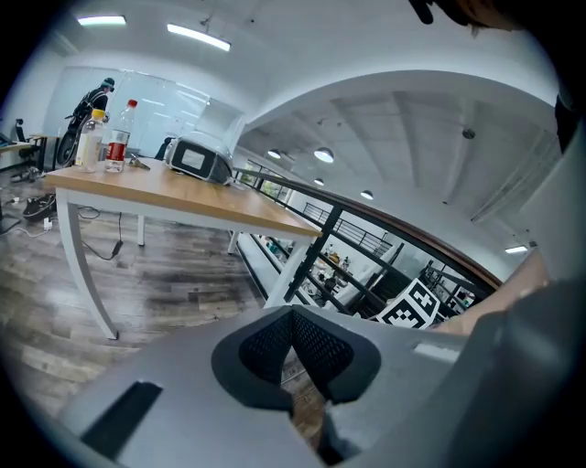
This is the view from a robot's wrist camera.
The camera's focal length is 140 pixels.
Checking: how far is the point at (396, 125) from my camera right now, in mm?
about 2342 mm
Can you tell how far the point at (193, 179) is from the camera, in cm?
about 56 cm
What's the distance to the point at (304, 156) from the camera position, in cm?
about 628 cm
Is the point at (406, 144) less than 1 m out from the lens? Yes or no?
no
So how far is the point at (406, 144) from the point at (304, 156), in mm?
about 4585 mm
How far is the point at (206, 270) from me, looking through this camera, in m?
about 1.11 m
